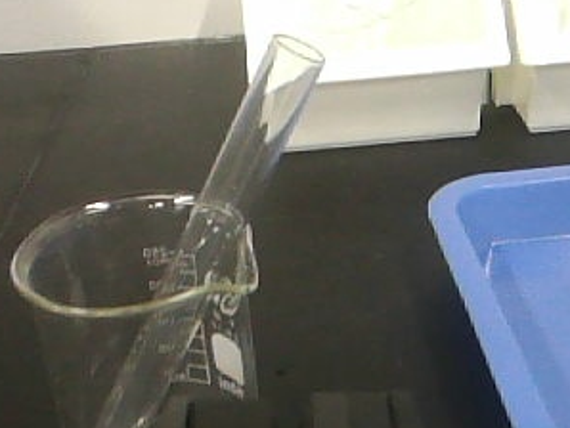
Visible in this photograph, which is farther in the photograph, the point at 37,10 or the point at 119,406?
the point at 37,10

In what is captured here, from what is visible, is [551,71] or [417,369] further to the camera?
[551,71]

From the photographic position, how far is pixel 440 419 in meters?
0.362

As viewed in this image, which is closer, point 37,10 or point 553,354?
point 553,354

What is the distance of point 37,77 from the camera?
768mm

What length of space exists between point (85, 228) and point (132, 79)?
0.435 meters

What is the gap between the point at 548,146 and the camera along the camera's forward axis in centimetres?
57.1

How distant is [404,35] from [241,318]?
42.6cm

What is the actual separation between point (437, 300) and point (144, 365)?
18.0 cm

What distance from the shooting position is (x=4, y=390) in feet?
1.326

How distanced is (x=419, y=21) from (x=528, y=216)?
9.62 inches

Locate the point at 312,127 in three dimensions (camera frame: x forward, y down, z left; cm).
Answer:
(58.3, -5.4, -1.7)

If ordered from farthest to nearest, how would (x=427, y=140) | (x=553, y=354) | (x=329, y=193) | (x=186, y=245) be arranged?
(x=427, y=140)
(x=329, y=193)
(x=553, y=354)
(x=186, y=245)

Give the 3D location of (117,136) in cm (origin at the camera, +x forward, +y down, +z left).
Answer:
(64.7, -5.3, 11.5)

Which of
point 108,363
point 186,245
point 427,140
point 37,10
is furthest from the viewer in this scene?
point 37,10

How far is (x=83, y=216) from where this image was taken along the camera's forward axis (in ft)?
1.073

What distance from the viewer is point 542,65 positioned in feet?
1.793

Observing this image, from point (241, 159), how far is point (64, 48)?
1.899 ft

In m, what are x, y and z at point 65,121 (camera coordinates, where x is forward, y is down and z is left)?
(0.676, -0.067, 0.157)

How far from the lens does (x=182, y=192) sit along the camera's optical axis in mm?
557

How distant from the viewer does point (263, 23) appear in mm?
560

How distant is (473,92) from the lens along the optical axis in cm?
57.4

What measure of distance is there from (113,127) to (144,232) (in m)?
0.343
